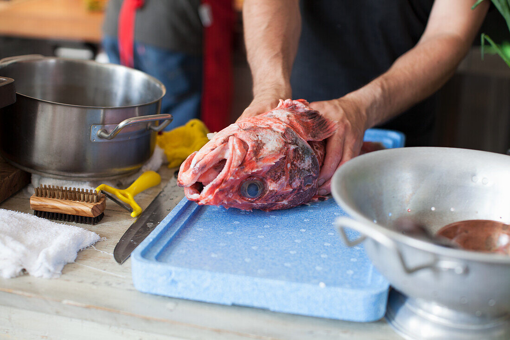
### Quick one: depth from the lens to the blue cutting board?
approximately 842 millimetres

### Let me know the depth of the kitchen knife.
approximately 945 millimetres

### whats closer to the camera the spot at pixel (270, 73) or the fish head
the fish head

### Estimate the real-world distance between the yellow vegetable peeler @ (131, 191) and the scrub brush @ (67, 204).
approximately 102 millimetres

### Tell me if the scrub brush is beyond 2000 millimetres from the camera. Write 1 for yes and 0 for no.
0

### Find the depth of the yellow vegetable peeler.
approximately 1006 millimetres

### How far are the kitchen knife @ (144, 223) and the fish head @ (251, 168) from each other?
approximately 164 millimetres

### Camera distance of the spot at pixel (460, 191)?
approximately 865 millimetres

